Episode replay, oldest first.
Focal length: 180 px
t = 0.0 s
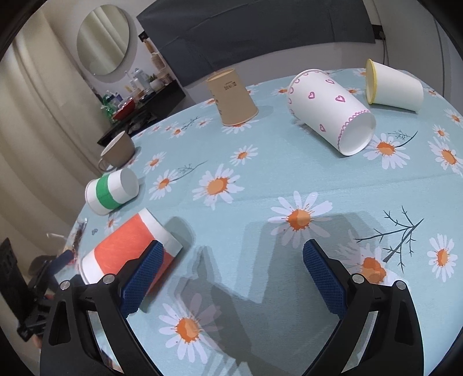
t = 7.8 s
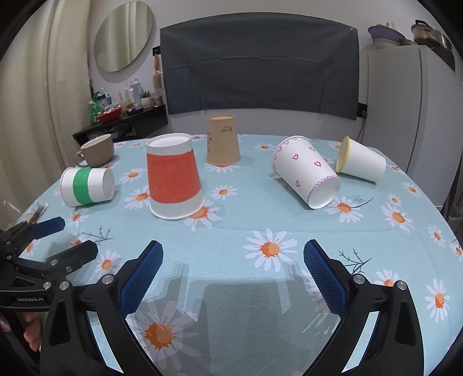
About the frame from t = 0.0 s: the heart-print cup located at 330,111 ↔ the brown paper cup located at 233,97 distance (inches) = 6.5
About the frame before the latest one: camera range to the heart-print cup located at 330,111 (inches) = 5.2
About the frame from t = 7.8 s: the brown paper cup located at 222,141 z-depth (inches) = 12.3
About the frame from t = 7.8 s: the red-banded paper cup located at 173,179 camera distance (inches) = 7.5
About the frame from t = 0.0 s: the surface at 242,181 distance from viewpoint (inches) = 7.6
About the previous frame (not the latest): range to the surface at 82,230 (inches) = 12.6
